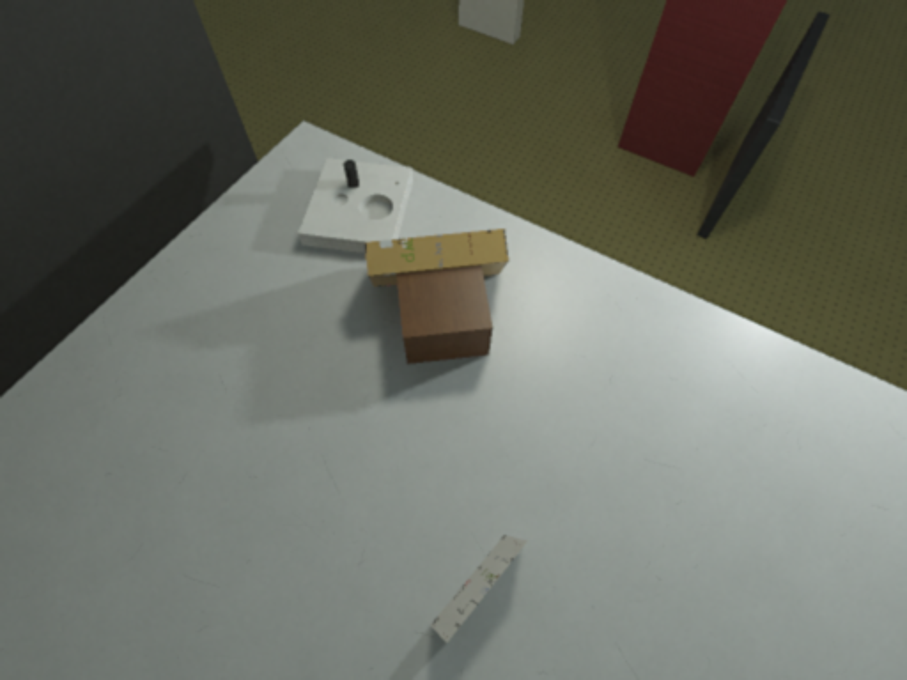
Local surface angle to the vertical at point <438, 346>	0°
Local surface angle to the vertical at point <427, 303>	90°
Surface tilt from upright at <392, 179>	90°
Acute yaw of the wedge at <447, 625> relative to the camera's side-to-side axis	48°
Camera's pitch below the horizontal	61°
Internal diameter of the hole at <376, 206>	0.044 metres
